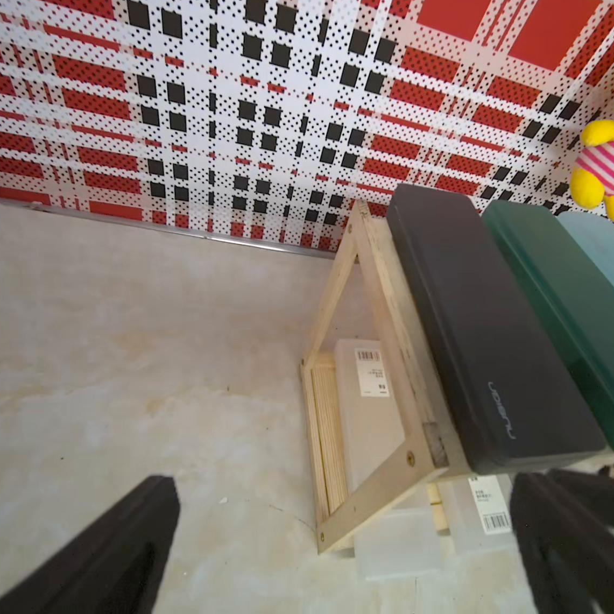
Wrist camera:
**Question:** Along the approach direction, how far must the gripper still advance to reach the black case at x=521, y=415? (in inches)
**Answer:** 2.8

**Question:** How far in front of the end effector tip, along its axis, is the white barcode label at x=367, y=357? (in inches)
**Answer:** 10.6

**Question:** How far must the arm move sideways so the gripper is aligned with the black case? (in inches) Use signs: + is left.
**Answer:** -3.5

**Question:** In which direction and by how much should the end effector translate sideways to align with the white barcode label at x=367, y=357? (in inches) Count left as positive.
**Answer:** -1.1

